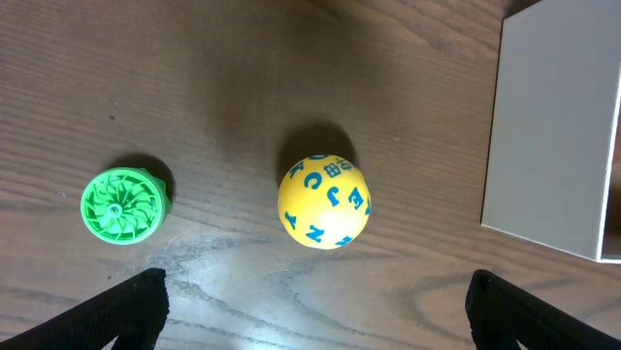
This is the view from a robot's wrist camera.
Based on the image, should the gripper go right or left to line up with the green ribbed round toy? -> left
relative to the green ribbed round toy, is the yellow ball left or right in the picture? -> right
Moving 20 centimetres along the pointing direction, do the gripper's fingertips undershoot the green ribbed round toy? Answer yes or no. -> No.
